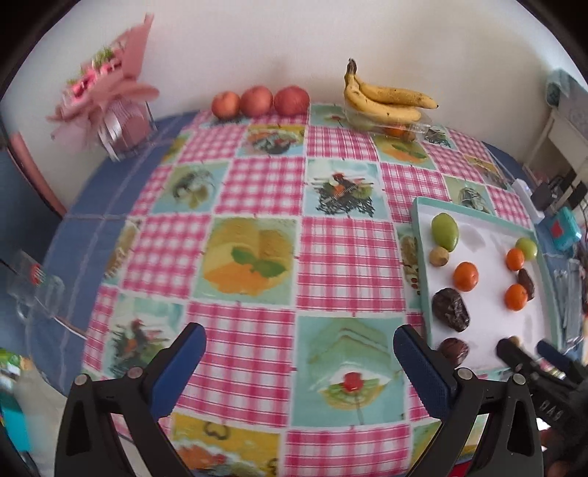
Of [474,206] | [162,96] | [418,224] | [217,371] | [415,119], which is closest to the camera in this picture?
[217,371]

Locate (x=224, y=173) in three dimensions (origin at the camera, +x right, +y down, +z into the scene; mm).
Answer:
(-120, -140, 337)

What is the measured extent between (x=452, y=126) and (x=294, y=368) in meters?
0.692

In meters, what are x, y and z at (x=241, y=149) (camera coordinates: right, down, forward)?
(-0.101, -0.196, 0.363)

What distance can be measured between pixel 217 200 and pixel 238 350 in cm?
21.2

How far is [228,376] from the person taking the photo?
0.196 metres

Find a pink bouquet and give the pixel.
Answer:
[107, 95]

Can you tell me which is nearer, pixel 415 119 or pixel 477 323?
pixel 477 323

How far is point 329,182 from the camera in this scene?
32.2 centimetres

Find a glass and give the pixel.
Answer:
[35,290]

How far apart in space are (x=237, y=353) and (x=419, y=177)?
1.230ft

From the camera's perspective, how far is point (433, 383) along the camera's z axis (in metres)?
0.062

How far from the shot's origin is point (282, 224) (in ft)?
0.939

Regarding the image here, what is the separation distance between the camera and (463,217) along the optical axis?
27.7cm

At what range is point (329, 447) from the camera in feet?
0.513

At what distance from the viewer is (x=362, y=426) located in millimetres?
166

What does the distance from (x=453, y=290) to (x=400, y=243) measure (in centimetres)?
9.4

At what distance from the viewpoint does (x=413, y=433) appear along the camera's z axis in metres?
0.155

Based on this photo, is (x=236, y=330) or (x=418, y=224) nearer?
(x=236, y=330)
